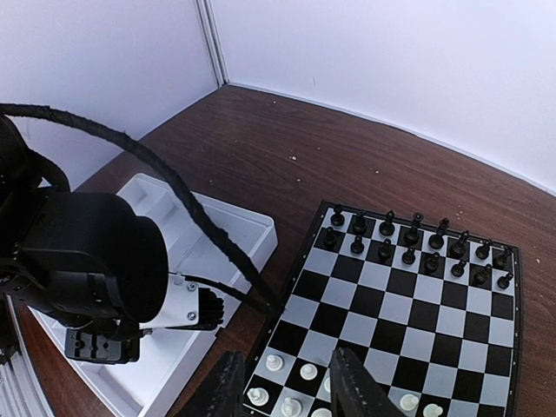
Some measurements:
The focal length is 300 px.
[INFO] TCP correction for the white plastic tray at [143, 387] (cm): left by 15.3, then down by 19.6
[INFO] range to the tiny white plastic chessman at [257, 395] (cm): 23.2
[INFO] claw alignment to the tiny white plastic chessman at [257, 395] (cm): left by 2.5, then down by 16.5
[INFO] the board at [435, 336] lateral side: right
